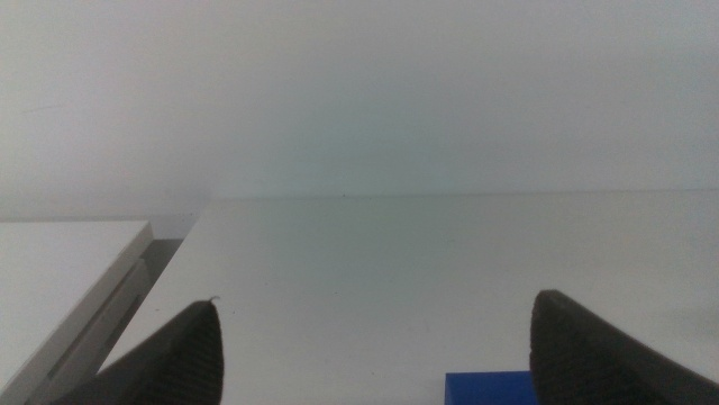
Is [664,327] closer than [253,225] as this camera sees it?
Yes

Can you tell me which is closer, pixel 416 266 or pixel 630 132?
pixel 416 266

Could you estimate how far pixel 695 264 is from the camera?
491 mm

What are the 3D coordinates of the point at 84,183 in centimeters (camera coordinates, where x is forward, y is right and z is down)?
(65.2, -34.9, -2.4)

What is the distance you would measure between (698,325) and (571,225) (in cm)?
17.8

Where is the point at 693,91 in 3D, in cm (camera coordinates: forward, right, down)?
(58.9, 38.7, -12.8)

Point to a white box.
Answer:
(56,282)

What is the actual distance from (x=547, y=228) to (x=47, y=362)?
1.613 feet

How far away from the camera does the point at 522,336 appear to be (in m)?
0.41

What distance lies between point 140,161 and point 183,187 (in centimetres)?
5.9

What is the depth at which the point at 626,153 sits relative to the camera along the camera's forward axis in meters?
0.62

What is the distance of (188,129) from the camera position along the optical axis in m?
0.62

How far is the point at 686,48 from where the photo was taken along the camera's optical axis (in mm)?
569

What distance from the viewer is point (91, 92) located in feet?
1.97

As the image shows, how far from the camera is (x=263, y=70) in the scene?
587 millimetres

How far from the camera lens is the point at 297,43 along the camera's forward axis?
1.882ft

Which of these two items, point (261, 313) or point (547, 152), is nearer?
point (261, 313)

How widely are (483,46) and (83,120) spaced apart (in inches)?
18.86
